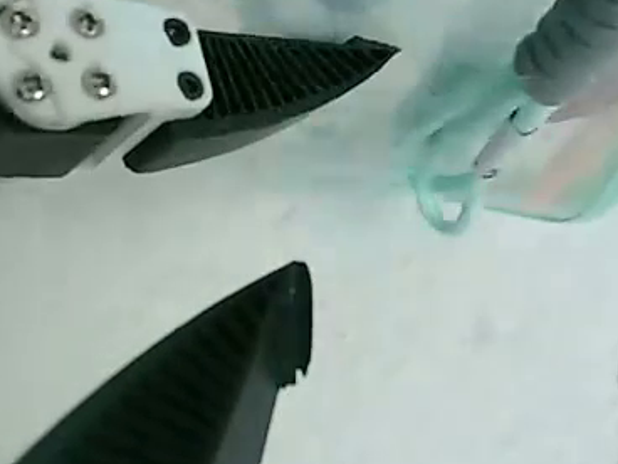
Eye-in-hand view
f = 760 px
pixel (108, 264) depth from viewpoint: 311 mm
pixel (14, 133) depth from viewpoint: 128 mm
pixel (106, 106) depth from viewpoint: 130 mm
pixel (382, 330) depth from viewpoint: 341 mm
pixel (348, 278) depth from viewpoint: 342 mm
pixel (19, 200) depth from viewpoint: 306 mm
